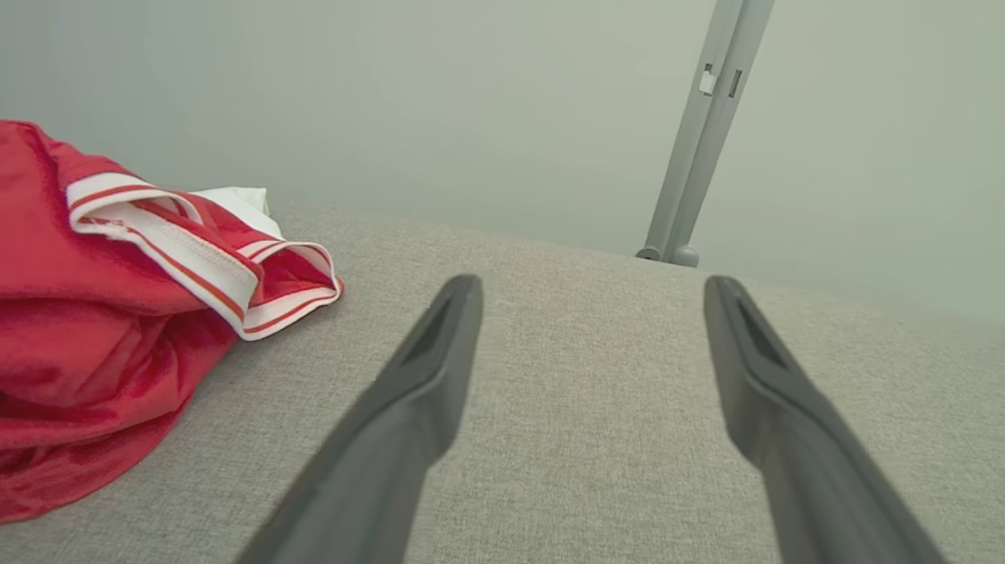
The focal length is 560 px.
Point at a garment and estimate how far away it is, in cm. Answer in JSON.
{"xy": [62, 284], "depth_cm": 18.8}
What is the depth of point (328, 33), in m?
0.67
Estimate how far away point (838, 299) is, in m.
0.52
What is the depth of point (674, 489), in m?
0.27
